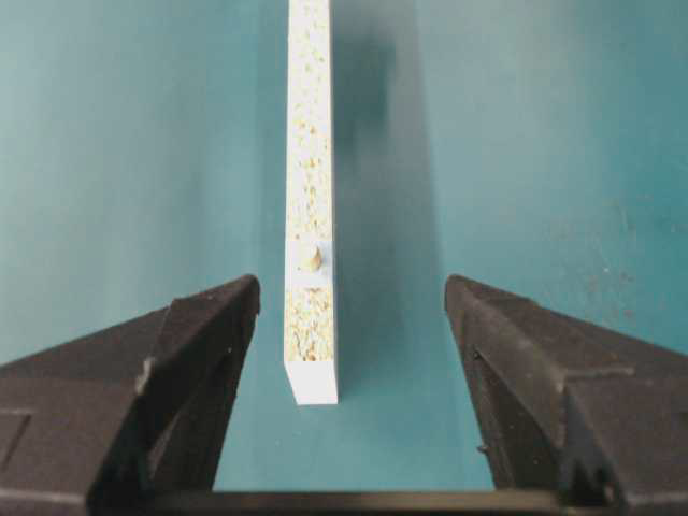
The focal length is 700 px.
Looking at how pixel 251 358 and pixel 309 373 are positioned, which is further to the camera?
pixel 251 358

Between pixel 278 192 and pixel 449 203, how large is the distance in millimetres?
75

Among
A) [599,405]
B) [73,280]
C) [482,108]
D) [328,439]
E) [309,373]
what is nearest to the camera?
[599,405]

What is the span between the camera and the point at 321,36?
277 millimetres

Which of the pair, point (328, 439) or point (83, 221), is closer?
point (328, 439)

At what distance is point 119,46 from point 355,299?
185 millimetres

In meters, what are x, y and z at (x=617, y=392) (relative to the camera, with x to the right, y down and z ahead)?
(0.033, 0.015, 0.083)

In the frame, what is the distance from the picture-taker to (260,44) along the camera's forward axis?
0.35 m

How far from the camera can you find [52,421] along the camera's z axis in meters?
0.08

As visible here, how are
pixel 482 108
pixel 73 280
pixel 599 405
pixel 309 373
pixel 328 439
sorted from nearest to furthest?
pixel 599 405, pixel 309 373, pixel 328 439, pixel 73 280, pixel 482 108

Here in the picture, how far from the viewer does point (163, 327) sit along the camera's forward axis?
10.6 centimetres

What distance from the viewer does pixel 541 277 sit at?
0.941 ft

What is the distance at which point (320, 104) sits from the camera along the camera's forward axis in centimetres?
26.0

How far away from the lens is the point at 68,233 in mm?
303

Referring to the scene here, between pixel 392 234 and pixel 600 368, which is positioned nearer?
pixel 600 368

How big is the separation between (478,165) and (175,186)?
137 millimetres

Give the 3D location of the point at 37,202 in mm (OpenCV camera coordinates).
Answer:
(-134, -29, 311)

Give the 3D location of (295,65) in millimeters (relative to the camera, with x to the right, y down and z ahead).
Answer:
(-17, -79, 271)

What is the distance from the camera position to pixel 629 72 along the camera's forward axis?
339 mm

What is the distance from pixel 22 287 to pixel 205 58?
14.3 cm

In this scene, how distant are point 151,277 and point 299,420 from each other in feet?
0.29

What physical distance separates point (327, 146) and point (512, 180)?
0.330 ft

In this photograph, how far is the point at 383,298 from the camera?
11.21 inches
